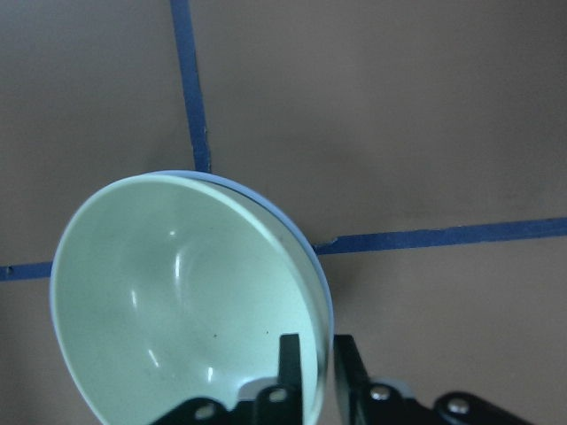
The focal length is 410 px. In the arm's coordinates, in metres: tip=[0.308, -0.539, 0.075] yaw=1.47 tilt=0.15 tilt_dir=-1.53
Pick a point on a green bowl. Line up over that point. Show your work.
Green bowl: at (182, 274)
Going straight down, the gripper lands at: (315, 360)
Gap right in the image ≈ -0.079 m
Gap up in the image ≈ 0.014 m
Image right, in the arm's axes = (cos(yaw), sin(yaw)) = (cos(1.47), sin(1.47)) = (0.101, 0.995)
Image up, in the arm's axes = (-sin(yaw), cos(yaw)) = (-0.995, 0.101)
Move = gap right × image right + gap up × image up = -0.079 × (0.101, 0.995) + 0.014 × (-0.995, 0.101) = (-0.022, -0.077) m
Target = tip + move = (0.308, -0.539) + (-0.022, -0.077) = (0.286, -0.616) m
Length of the move = √((-0.022)² + (-0.077)²) = 0.080 m
Lined up before the move (within 0.02 m)? 0.080 ≥ 0.02, so no
